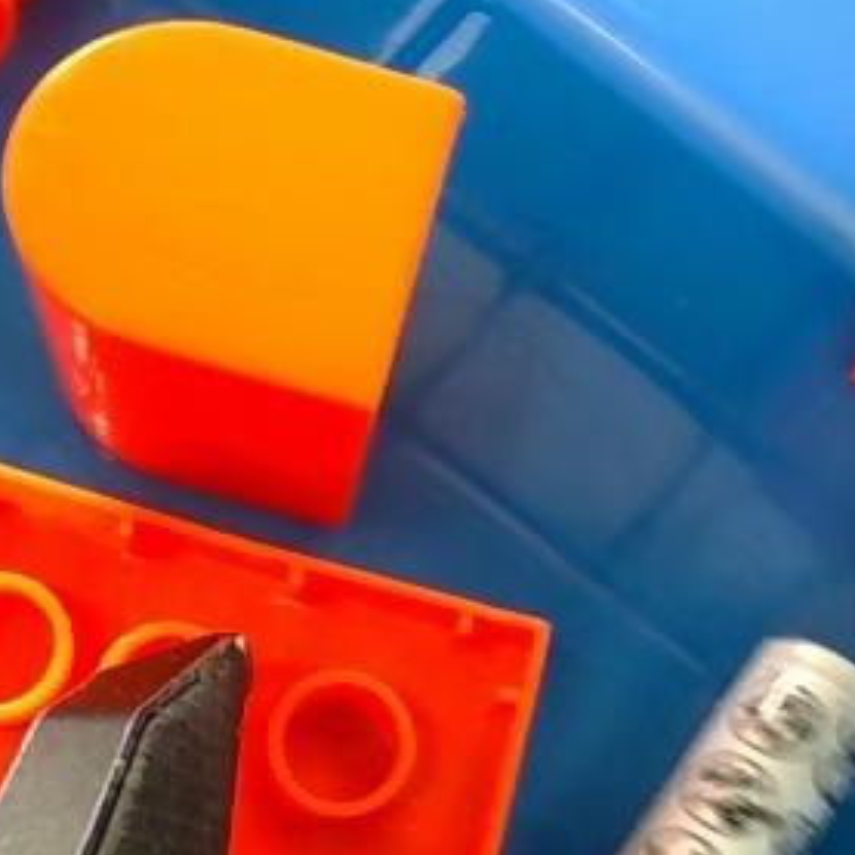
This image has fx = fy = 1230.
Prompt: dist the upturned flat orange brick to the round-topped orange block? (Unit: millimeters)
Response: Approximately 32 millimeters.

Prompt: Hey, how wide's the round-topped orange block? (Unit: millimeters)
Response: 37 millimeters

Prompt: Tell me the distance from the viewpoint to the upturned flat orange brick. (Unit: millimeters)
Response: It's roughly 118 millimeters from the lens.

